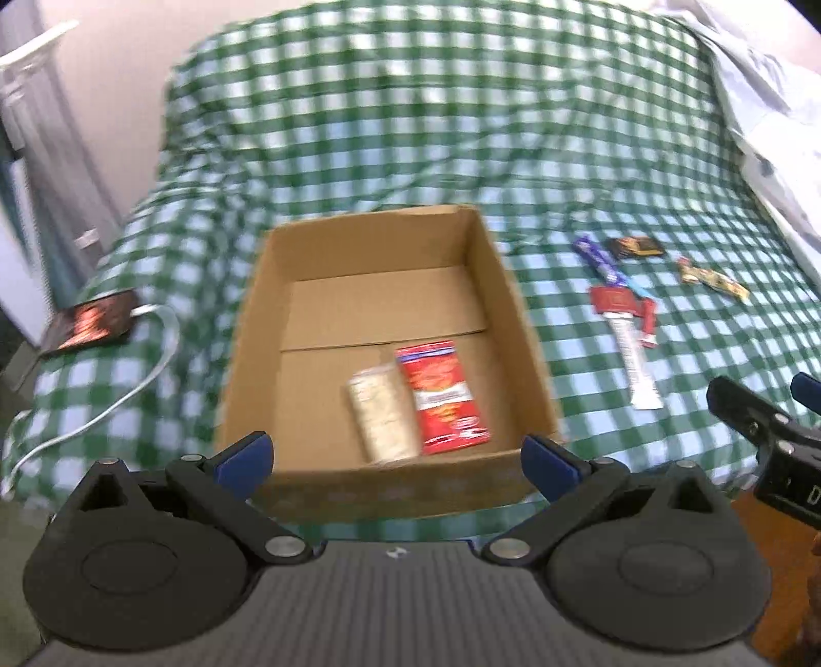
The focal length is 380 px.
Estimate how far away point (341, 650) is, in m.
0.04
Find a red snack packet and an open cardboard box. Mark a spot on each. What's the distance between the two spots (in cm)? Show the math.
Red snack packet: pixel (444, 398), depth ≈ 40.2 cm
Open cardboard box: pixel (503, 288), depth ≈ 40.2 cm
Difference across the image ≈ 13.5 cm
Depth difference = 40.2 - 40.2 = 0.0 cm
Total distance = √(difference across the image² + depth difference²) = √(13.5² + 0.0²) = 13.5 cm
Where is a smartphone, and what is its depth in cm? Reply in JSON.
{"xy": [93, 324], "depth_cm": 33.8}
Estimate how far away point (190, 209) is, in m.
0.52
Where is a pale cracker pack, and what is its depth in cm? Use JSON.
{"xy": [383, 416], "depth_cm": 37.6}
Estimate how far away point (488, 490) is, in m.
0.32
